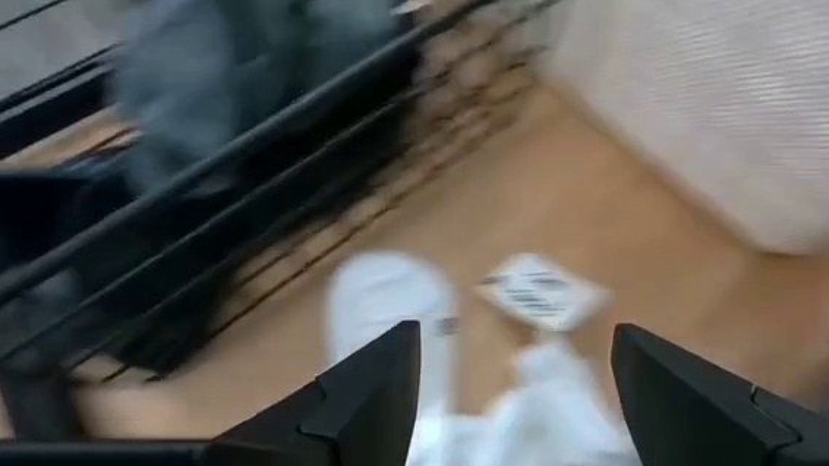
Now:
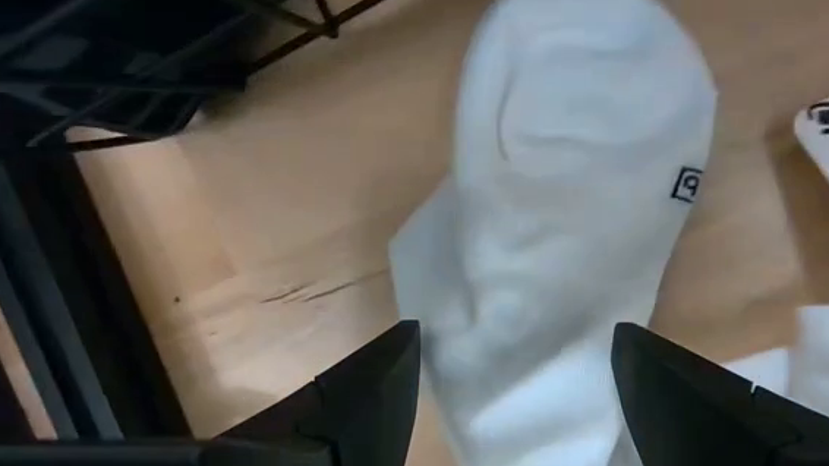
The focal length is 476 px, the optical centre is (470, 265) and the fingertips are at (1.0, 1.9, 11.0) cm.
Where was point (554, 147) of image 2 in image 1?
[381, 324]
